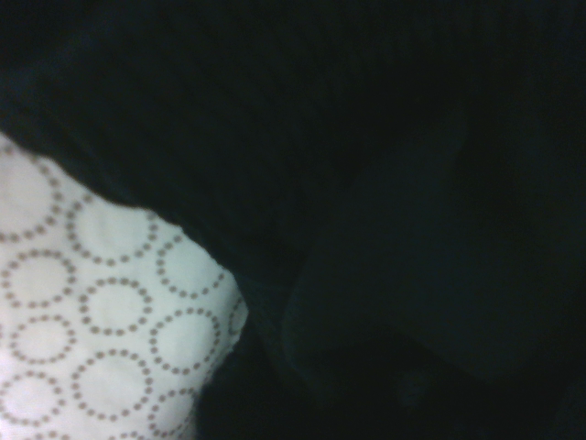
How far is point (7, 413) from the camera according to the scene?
119 millimetres

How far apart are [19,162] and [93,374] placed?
0.167 ft

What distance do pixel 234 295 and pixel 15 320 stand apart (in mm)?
46

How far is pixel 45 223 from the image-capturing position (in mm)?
103

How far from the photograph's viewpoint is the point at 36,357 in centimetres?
11.6

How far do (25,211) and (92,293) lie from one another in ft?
0.075

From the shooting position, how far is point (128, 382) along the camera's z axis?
5.01 inches

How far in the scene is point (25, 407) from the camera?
0.395ft

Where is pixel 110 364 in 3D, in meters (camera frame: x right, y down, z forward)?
(-0.041, 0.033, 0.123)

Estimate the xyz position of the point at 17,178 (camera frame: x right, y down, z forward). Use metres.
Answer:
(-0.048, -0.006, 0.098)

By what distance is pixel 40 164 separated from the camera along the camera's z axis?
99 millimetres

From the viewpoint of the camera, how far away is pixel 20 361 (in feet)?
0.377

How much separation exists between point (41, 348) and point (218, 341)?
0.039 m

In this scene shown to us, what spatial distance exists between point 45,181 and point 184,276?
35mm

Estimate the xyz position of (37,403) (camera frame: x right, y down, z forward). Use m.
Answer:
(-0.055, 0.041, 0.121)

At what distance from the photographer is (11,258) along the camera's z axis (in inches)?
4.08

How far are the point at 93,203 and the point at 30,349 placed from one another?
3.5cm

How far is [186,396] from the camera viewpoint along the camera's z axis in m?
0.137
